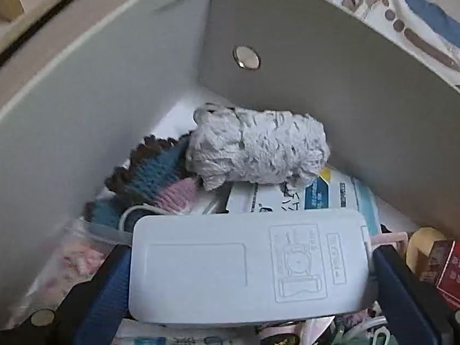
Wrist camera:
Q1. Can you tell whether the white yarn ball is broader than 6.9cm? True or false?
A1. False

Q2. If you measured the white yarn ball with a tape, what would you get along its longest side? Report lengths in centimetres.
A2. 8.1cm

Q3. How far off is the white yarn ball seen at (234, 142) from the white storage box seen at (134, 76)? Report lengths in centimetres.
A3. 6.1cm

